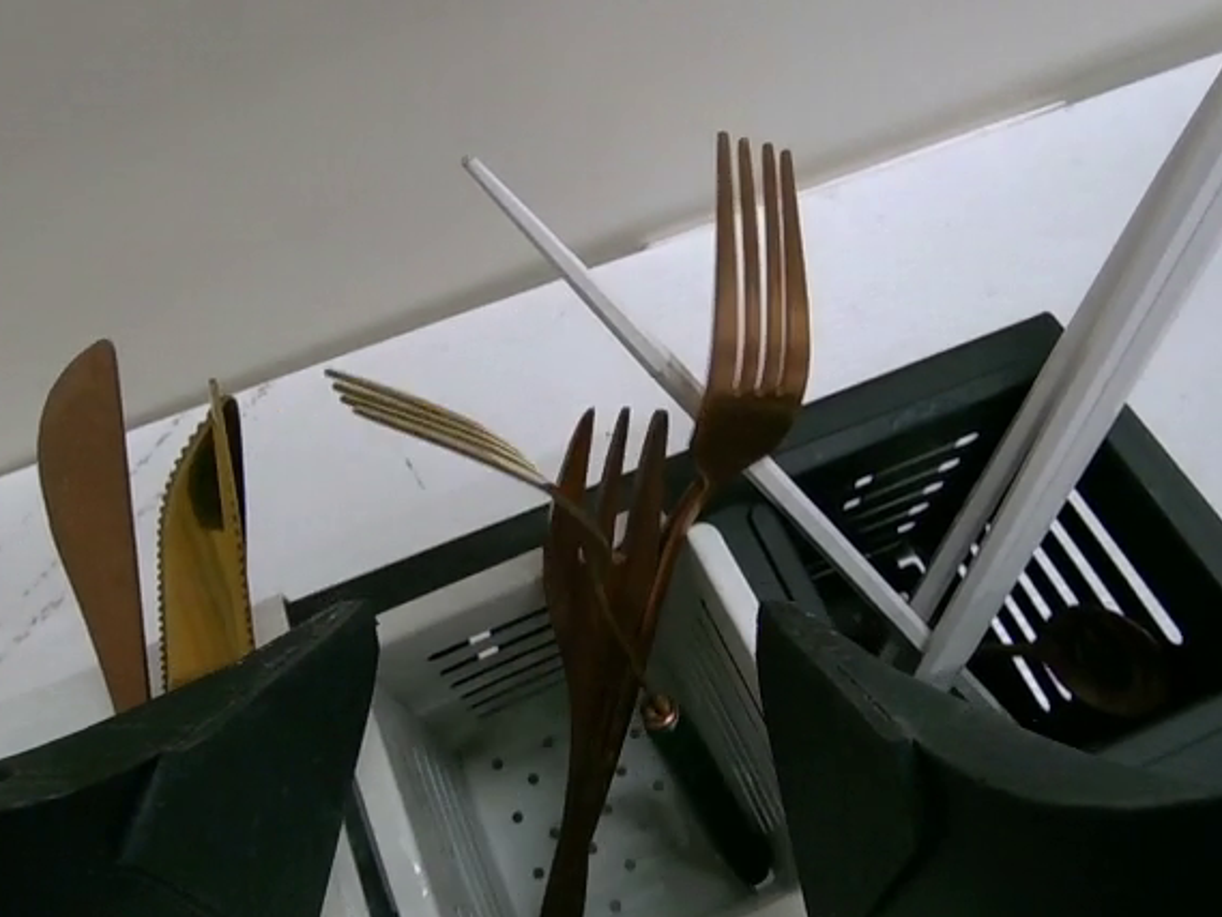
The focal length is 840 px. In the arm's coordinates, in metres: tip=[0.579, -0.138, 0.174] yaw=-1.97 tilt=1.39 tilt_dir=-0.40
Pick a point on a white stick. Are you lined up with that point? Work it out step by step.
White stick: at (1218, 159)
Spot straight below the gripper: (571, 677)
Gap right in the image ≈ 0.124 m
Gap up in the image ≈ 0.075 m
Image right, in the arm's axes = (cos(yaw), sin(yaw)) = (cos(-1.97), sin(-1.97)) = (-0.389, -0.921)
Image up, in the arm's axes = (-sin(yaw), cos(yaw)) = (0.921, -0.389)
Move = gap right × image right + gap up × image up = 0.124 × (-0.389, -0.921) + 0.075 × (0.921, -0.389) = (0.021, -0.143) m
New position = tip + move = (0.579, -0.138) + (0.021, -0.143) = (0.600, -0.281) m
Distance to move = √(0.021² + (-0.143)²) = 0.145 m
Lined up (within 0.02 m)? 0.145 ≥ 0.02, so no
